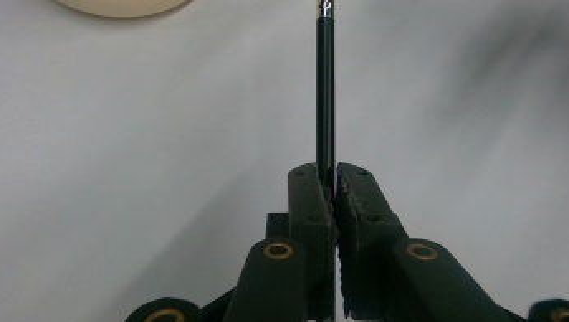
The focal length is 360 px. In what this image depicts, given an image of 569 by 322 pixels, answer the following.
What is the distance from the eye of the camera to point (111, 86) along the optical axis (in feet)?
0.591

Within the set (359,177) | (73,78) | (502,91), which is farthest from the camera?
(502,91)

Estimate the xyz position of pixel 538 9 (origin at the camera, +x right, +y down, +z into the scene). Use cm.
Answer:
(17.9, -10.7, 24.8)

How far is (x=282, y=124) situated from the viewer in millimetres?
184

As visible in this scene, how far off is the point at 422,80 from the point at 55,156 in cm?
19.4

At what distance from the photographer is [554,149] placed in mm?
202

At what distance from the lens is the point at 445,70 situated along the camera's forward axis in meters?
0.215

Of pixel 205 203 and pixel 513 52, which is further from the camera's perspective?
pixel 513 52

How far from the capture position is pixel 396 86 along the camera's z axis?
205 millimetres

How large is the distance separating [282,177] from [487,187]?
11.0 centimetres

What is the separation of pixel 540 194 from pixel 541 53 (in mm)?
103

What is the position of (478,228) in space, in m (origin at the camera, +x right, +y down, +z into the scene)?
(0.098, 0.034, 0.176)

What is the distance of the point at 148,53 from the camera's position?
191 mm

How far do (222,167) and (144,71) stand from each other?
6.6 centimetres

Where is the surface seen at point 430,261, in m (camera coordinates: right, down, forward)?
(0.028, 0.019, 0.066)

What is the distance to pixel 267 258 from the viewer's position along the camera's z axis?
0.067 meters

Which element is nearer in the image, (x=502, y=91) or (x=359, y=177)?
(x=359, y=177)

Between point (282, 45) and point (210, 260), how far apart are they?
0.123 m

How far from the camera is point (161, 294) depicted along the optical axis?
0.478 feet

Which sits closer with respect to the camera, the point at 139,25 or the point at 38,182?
the point at 38,182

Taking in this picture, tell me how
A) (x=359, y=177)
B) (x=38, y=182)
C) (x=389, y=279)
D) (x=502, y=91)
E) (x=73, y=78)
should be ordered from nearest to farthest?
(x=389, y=279) → (x=359, y=177) → (x=38, y=182) → (x=73, y=78) → (x=502, y=91)

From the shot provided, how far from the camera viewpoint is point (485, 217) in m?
0.179

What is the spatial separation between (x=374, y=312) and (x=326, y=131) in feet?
0.149
